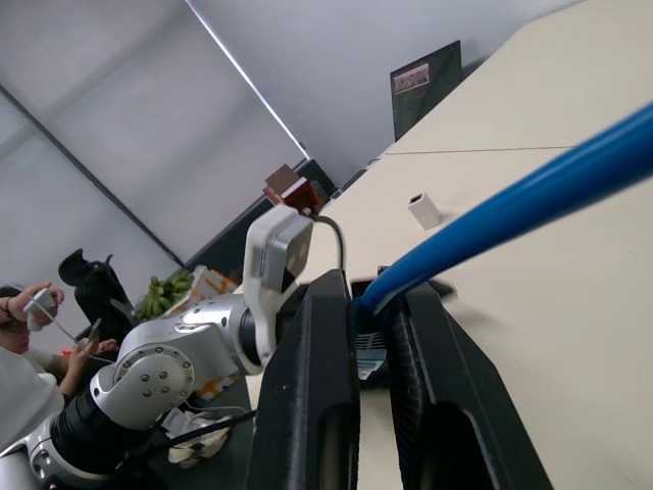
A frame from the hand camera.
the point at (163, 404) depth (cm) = 28.1
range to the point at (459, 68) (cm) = 89.5
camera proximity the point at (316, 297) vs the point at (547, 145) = point at (316, 297)
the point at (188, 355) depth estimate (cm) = 28.3
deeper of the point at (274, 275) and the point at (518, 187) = point at (274, 275)
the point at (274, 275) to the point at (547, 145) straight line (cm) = 31.5
